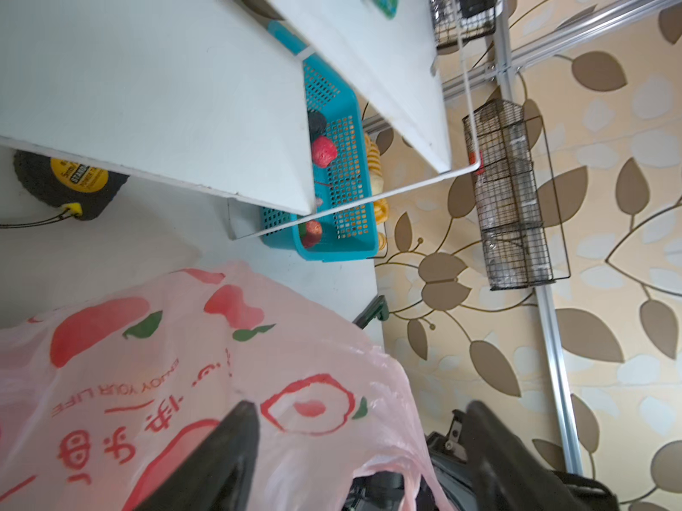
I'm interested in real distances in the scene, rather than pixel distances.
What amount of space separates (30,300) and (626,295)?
0.919 m

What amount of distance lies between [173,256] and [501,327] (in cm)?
70.9

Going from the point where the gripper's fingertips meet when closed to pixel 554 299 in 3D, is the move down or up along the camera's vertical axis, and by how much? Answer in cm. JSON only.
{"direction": "down", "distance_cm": 4.4}

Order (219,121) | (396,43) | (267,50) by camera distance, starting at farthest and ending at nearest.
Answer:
(267,50) > (219,121) > (396,43)

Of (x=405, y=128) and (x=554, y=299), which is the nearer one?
(x=405, y=128)

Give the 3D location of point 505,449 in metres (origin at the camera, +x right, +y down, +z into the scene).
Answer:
(0.041, 0.045, 0.068)

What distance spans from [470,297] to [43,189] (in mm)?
777

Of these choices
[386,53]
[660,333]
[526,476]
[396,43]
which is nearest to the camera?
[526,476]

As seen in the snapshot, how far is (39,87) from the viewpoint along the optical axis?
17.4 cm

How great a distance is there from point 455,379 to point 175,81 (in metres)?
0.808

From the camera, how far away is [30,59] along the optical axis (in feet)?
0.567

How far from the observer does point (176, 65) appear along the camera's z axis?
242 mm

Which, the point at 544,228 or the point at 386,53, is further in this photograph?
the point at 544,228

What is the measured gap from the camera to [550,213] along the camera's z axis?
62.5 cm

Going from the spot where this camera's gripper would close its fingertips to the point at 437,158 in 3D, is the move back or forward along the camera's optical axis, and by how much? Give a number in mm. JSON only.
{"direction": "forward", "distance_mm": 138}

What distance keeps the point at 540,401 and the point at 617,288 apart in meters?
0.292

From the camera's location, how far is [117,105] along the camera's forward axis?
0.204 metres

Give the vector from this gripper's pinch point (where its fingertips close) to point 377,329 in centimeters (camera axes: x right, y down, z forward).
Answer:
(9.7, 13.8, 68.2)

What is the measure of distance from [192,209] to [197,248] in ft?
0.167

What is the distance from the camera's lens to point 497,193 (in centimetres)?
64.8

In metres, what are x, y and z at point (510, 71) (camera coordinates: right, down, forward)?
(0.411, -0.416, 0.656)

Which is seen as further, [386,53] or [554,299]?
[554,299]

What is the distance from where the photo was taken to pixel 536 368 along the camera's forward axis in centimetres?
64.3

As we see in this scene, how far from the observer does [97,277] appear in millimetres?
315

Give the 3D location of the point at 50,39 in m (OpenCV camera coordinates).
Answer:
(-0.170, -0.119, 0.181)

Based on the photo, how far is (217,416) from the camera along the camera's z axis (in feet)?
0.526

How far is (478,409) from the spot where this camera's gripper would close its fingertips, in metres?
0.038
